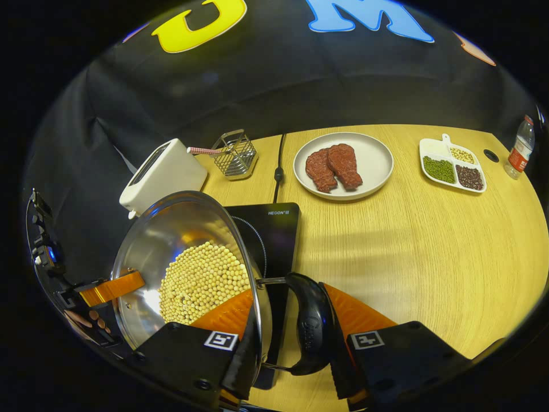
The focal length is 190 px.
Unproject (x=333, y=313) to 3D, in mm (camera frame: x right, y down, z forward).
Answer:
(32, 70, 85)

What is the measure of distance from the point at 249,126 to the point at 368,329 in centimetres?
60.6

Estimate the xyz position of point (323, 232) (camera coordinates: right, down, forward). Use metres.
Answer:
(0.080, 0.050, 0.292)

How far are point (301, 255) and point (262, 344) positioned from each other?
0.709 ft

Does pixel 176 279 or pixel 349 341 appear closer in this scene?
pixel 349 341

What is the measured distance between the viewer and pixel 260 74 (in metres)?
0.37

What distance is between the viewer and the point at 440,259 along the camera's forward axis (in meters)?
0.18

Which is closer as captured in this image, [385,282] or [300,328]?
[300,328]

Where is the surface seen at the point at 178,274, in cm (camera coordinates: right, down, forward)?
(-13.8, 10.7, 21.7)

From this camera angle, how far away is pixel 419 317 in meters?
0.14

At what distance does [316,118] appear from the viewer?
0.47 m

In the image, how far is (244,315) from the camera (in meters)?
0.09

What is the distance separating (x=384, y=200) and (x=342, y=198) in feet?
0.26

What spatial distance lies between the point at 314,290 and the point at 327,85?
1.671 feet

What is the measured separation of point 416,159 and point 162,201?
47.6cm

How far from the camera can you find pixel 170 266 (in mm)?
232

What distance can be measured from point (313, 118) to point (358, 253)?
43.4cm

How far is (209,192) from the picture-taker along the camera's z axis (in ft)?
1.56

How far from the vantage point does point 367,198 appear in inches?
11.73

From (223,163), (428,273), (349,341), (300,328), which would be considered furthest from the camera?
(223,163)

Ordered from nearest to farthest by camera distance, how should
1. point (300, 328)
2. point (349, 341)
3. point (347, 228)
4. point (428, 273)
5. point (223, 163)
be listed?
point (349, 341) → point (300, 328) → point (428, 273) → point (347, 228) → point (223, 163)

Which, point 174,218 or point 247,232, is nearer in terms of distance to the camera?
point 174,218

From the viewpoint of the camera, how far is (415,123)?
1.213ft
